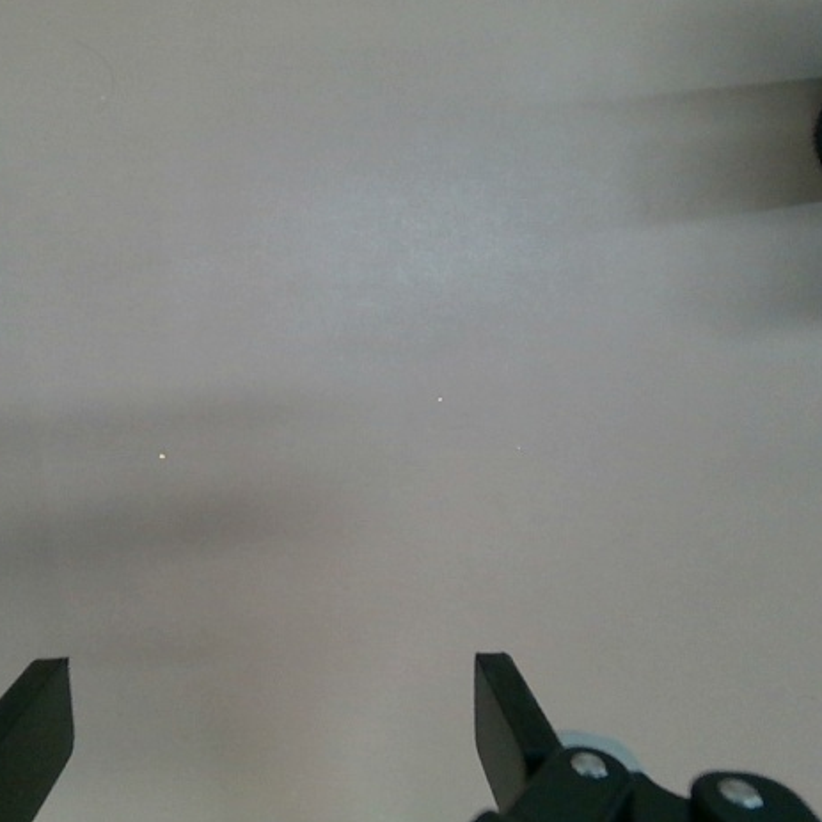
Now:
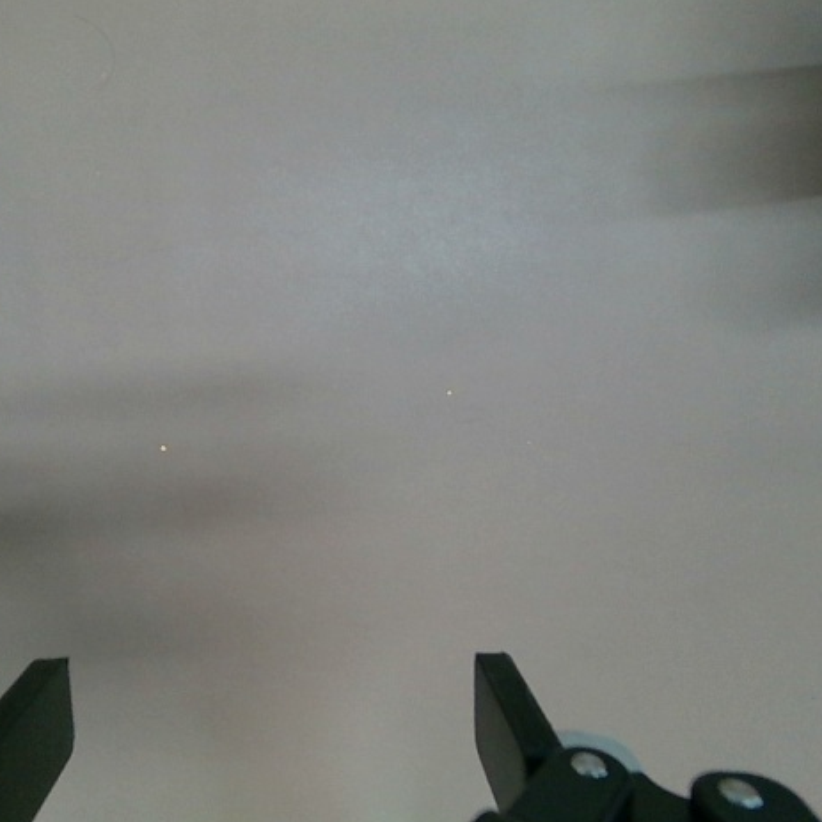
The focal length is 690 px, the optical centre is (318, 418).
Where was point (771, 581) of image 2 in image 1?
[759, 582]
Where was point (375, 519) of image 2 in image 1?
[369, 524]
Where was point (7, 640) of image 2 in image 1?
[9, 646]
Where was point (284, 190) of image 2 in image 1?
[277, 205]
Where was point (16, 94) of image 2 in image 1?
[19, 116]
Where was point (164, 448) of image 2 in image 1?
[162, 456]
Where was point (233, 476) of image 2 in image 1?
[230, 483]
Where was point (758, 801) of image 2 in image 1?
on the gripper
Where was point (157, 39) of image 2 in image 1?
[153, 62]
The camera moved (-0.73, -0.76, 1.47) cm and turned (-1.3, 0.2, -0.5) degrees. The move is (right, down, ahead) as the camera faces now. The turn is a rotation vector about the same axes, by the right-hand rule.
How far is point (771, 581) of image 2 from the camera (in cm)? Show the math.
In image 1: (759, 582)
Lens distortion: small
Corrected for the turn = (759, 582) rotated by (1.3, -0.2, 0.5) degrees = (752, 569)
Disparity in x = 752 − 771 = -19 px
Pixels from centre = 752 − 318 = 434 px
Depth = (focal length × move right − pixels from centre × move ahead) / disparity = (690 × (-0.73) − 434 × 1.47) / (-19) = (-503.7 − 637.98) / (-19) = -1141.68 / (-19) = 60.1 cm
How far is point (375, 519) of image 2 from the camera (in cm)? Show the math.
In image 1: (369, 524)
Lens distortion: small
Corrected for the turn = (369, 524) rotated by (1.3, -0.2, 0.5) degrees = (366, 508)
Disparity in y = 508 − 519 = -11 px
Pixels from centre = 508 − 418 = 90 px
Depth = (focal length × move down − pixels from centre × move ahead) / disparity = (690 × (-0.76) − 90 × 1.47) / (-11) = (-524.4 − 132.3) / (-11) = -656.7 / (-11) = 59.7 cm
